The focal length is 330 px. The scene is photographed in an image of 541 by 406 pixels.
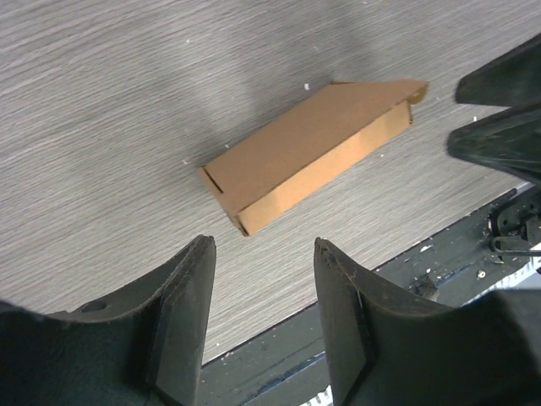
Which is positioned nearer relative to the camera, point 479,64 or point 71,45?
point 71,45

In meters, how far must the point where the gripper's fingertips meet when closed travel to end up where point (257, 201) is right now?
0.037

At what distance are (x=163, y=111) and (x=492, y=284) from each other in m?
0.413

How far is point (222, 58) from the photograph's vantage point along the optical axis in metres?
0.243

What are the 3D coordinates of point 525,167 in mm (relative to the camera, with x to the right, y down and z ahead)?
(117, -17, 152)

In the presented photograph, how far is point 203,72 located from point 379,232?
8.56 inches

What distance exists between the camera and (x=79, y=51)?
0.703 ft

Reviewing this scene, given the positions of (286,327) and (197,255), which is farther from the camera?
(286,327)

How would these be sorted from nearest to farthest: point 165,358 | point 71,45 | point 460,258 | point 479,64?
point 165,358
point 71,45
point 479,64
point 460,258

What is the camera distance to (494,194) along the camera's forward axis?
14.34 inches

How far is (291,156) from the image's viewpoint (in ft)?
0.651

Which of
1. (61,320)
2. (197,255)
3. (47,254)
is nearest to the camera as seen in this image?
(61,320)

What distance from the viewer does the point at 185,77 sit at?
238 millimetres

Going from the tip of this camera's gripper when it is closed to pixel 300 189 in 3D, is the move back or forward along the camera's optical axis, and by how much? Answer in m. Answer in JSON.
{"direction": "forward", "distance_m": 0.040}

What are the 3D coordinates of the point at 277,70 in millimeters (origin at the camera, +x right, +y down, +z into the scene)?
(5, -104, 257)

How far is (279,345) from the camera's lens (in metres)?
0.323

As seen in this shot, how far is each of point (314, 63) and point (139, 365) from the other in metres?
0.255

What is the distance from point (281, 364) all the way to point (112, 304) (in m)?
0.292

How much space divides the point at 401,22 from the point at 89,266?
32.1 centimetres

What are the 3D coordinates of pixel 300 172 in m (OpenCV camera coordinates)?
(0.016, -0.018, 0.183)

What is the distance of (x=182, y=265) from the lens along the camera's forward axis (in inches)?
4.22

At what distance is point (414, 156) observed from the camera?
318mm

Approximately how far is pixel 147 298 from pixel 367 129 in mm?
154

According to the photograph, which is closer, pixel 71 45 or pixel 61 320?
pixel 61 320

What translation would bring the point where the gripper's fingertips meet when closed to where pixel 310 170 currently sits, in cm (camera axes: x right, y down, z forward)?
(2.5, -3.7, 3.6)

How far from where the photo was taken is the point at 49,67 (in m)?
0.211

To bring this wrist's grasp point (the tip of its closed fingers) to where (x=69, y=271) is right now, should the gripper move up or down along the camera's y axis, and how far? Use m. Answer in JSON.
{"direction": "down", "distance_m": 0.031}
